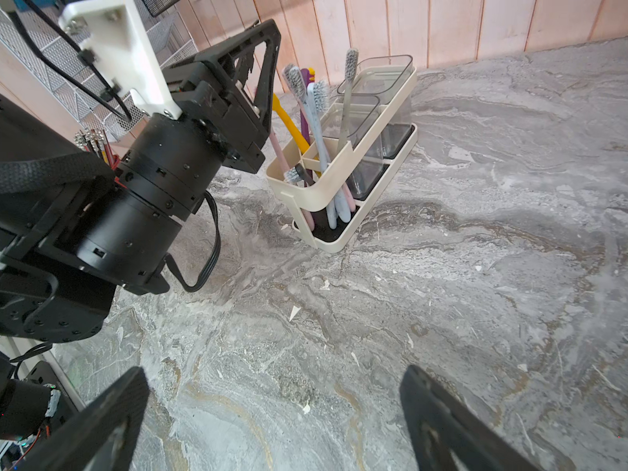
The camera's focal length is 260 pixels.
Input: Need to know: does aligning with the toothbrush holder @ (325, 179) require a leftward move of the jaws? Reply YES or NO.
Output: NO
Input: Vertically, in the gripper's view, how far is the toothbrush holder @ (325, 179) from the jaws' center line? [m] A rough figure will do.
Output: up 0.01
Input: how far forward must the claw go to be level with the toothbrush holder @ (325, 179)
[m] A rough figure will do. Digits only.
Output: 0.21
